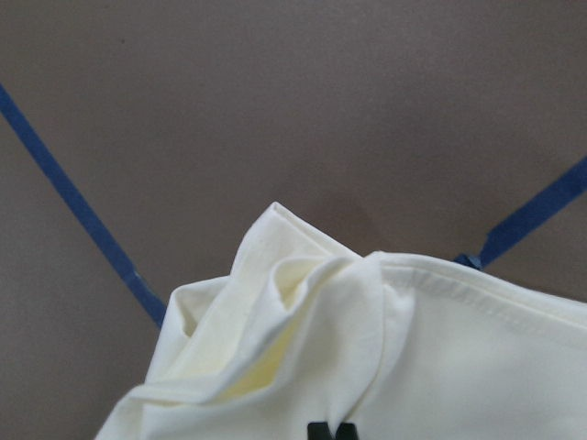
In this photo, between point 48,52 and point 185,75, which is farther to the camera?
point 48,52

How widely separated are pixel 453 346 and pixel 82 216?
0.188 m

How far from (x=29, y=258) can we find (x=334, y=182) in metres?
0.172

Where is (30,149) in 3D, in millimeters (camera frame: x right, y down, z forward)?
(-144, -37, 230)

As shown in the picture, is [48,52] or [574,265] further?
[48,52]

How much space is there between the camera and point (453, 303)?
0.513ft

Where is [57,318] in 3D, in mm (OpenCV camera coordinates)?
(-127, 54, 227)

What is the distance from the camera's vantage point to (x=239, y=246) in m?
0.198

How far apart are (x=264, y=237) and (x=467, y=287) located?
0.082 m

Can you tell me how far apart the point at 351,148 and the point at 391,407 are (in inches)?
4.11

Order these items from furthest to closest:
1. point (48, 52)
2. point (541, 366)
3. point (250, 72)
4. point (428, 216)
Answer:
point (48, 52), point (250, 72), point (428, 216), point (541, 366)

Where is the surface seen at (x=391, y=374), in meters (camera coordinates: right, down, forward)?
(0.036, 0.057, 0.156)

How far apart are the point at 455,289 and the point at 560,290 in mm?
44

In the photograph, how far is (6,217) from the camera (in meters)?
0.235

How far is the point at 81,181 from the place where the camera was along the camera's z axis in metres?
0.222

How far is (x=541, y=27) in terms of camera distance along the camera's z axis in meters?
0.163

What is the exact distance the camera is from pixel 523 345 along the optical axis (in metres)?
0.152

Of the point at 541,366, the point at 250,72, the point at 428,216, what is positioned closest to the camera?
the point at 541,366

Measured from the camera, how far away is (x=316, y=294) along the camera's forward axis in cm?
16.2

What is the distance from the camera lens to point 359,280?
6.26 inches

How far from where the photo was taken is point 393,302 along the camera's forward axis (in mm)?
158

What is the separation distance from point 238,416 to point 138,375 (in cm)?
7.6
